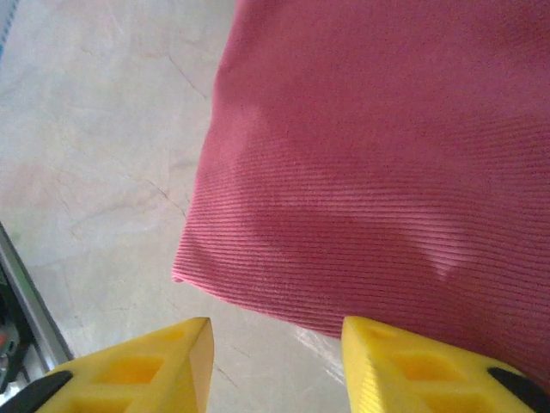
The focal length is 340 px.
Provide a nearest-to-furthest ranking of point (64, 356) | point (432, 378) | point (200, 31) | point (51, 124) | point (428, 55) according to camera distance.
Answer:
point (432, 378) < point (428, 55) < point (200, 31) < point (64, 356) < point (51, 124)

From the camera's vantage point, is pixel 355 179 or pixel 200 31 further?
pixel 200 31

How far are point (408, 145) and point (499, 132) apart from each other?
0.082ft

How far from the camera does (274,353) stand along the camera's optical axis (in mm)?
160

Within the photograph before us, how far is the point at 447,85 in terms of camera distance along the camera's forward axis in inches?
4.34

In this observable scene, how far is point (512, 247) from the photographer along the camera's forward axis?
8.5 cm

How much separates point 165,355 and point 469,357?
0.062 meters

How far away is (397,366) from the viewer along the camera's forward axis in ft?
0.224

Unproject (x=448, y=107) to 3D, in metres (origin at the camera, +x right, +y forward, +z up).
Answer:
(0.056, 0.107, 0.032)

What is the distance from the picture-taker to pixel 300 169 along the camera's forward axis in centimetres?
11.7

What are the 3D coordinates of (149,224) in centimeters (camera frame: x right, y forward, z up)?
(-8.1, 22.6, -1.2)

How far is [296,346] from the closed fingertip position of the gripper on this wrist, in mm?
68

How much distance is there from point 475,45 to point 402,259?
2.99 inches

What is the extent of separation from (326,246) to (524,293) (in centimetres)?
5.3

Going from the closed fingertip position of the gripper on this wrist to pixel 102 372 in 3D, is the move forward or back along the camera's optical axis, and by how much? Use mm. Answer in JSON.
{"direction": "back", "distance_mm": 28}

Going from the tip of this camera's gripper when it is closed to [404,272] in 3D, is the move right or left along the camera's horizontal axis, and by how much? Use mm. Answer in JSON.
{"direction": "right", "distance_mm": 37}

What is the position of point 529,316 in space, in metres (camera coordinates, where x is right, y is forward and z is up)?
(0.063, 0.081, -0.026)

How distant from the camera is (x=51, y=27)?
369 millimetres

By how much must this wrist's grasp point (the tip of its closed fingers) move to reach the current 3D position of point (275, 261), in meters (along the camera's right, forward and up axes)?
(0.000, 0.022, 0.017)

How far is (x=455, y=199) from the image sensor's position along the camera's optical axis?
9.3 cm

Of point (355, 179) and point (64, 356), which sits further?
point (64, 356)

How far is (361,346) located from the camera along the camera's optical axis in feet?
0.241

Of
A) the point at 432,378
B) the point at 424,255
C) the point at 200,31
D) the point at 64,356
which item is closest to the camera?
the point at 432,378

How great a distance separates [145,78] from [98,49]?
90 millimetres

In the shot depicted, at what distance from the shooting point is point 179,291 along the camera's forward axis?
20.2cm

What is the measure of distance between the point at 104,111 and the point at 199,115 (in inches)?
4.65
